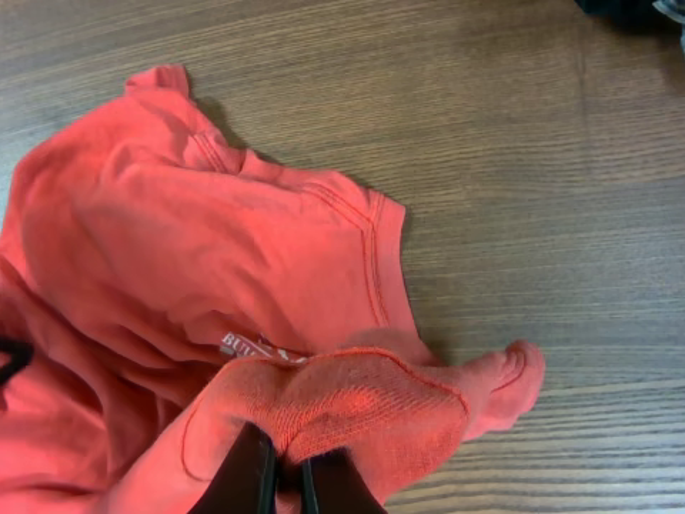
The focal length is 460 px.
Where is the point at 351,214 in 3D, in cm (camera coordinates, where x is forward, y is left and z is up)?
(30.0, -0.5, 2.7)

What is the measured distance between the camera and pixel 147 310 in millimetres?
305

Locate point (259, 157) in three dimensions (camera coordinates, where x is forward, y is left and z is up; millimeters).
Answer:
(311, 57, 68)

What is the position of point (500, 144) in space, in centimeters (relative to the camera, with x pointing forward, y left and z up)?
(30.3, -9.9, 7.1)

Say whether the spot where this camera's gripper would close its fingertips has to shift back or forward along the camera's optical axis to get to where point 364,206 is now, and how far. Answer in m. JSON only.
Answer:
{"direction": "forward", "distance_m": 0.207}

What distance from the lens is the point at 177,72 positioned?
1.023 ft

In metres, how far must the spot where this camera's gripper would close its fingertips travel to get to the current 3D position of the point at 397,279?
0.213

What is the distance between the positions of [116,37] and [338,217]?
0.211 metres

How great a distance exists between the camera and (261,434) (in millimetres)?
75

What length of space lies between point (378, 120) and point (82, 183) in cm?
20.6

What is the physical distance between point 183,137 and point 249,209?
2.67 inches

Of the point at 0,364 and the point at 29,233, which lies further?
the point at 29,233

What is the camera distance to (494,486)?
29.9 cm

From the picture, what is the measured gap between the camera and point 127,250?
0.300 metres

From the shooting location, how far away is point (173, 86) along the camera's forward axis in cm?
30.9

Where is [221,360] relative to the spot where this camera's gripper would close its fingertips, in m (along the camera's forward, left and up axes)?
(0.205, 0.070, -0.034)

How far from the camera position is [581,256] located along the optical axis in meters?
0.299

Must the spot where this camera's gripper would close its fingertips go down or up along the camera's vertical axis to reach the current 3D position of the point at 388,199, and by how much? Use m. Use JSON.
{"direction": "up", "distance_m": 0.072}

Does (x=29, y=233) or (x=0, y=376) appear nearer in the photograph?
(x=0, y=376)

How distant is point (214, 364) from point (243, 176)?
0.126 meters

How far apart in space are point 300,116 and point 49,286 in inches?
8.30

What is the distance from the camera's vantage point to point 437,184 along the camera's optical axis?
0.305 meters

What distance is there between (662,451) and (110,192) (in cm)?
38.0

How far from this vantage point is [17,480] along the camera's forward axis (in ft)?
1.011
